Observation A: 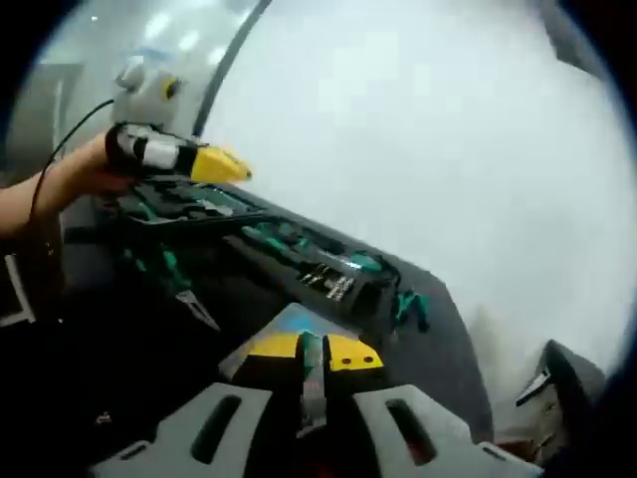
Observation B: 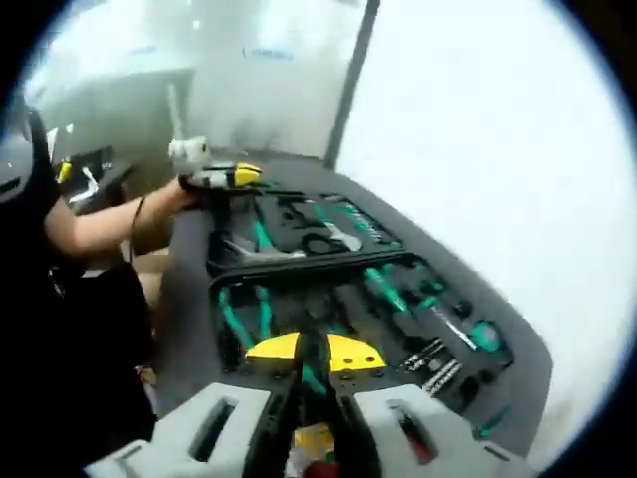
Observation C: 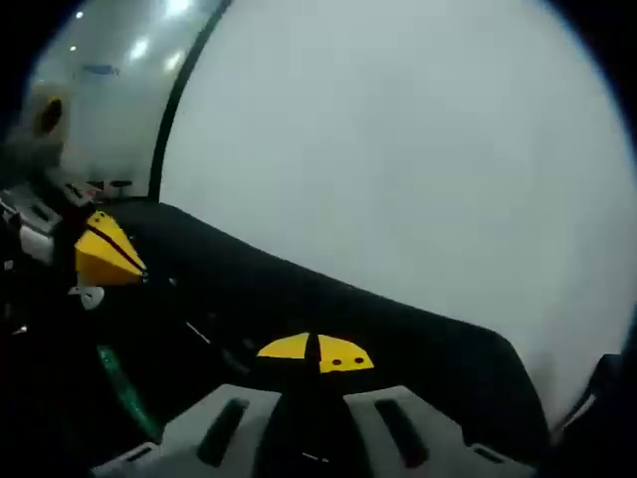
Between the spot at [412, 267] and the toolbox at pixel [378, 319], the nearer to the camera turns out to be the toolbox at pixel [378, 319].
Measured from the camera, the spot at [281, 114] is 432 mm away.
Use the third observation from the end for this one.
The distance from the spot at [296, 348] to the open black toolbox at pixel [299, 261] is 215 mm.
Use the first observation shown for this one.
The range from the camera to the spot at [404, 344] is 226 mm.
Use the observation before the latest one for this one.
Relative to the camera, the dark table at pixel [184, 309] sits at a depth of 190 mm.
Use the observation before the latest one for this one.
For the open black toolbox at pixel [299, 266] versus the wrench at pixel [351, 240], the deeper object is the wrench.
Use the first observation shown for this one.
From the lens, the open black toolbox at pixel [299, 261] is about 301 mm away.
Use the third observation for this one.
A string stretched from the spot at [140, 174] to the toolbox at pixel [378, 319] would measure 1036 mm.
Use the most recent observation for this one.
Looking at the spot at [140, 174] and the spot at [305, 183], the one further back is the spot at [140, 174].
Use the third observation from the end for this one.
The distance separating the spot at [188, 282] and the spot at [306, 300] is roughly 122 mm.
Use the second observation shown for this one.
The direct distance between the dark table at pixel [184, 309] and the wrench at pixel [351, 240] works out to 291 mm.
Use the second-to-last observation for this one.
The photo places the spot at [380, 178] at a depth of 814 mm.
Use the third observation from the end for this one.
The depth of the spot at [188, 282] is 170 mm.
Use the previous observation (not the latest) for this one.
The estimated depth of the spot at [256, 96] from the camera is 772 mm.
